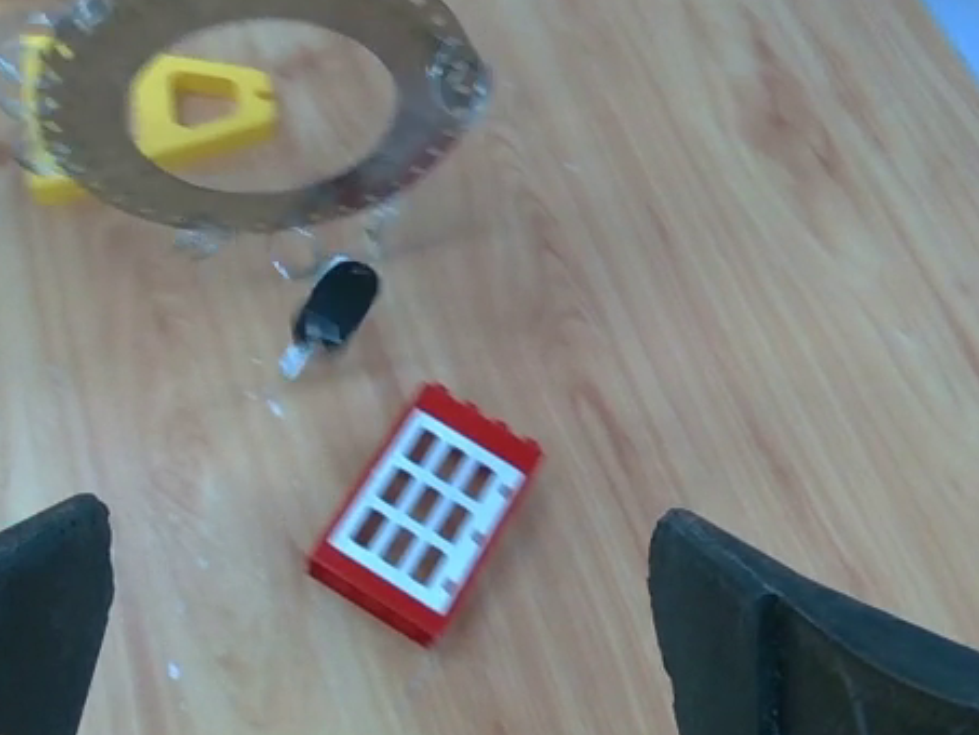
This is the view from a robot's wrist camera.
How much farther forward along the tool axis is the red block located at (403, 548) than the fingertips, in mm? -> 122 mm
